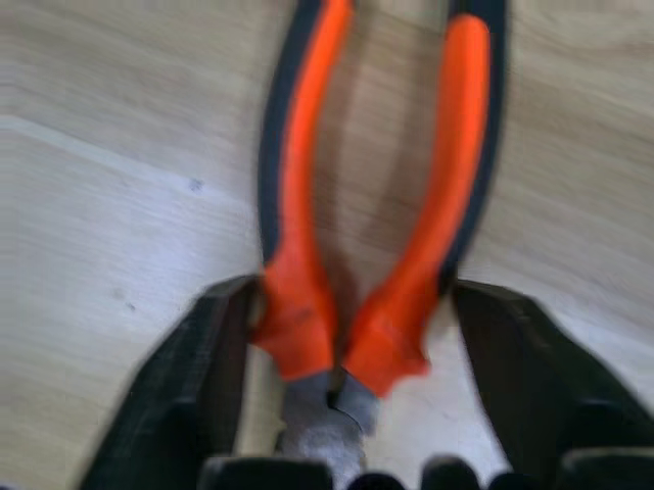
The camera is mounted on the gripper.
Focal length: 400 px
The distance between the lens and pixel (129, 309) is 11.6cm.
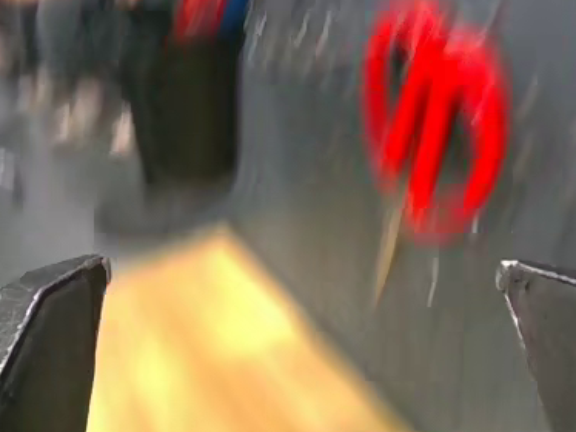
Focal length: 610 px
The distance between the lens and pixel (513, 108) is 25.3cm.
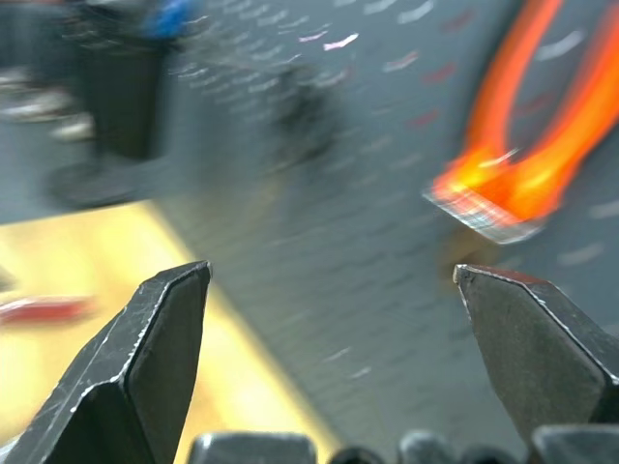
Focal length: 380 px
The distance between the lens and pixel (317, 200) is 28.9cm.
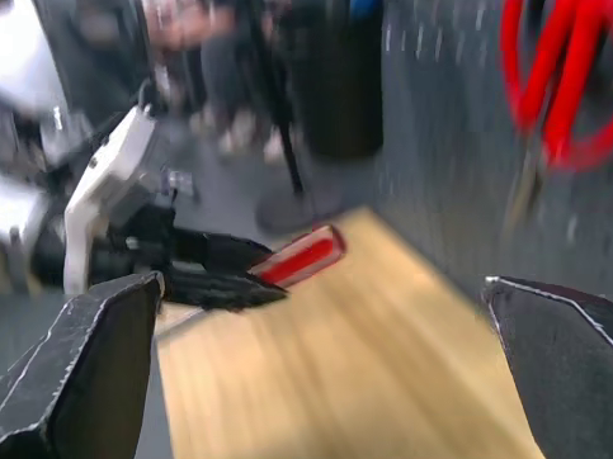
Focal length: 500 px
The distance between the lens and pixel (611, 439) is 7.0cm.
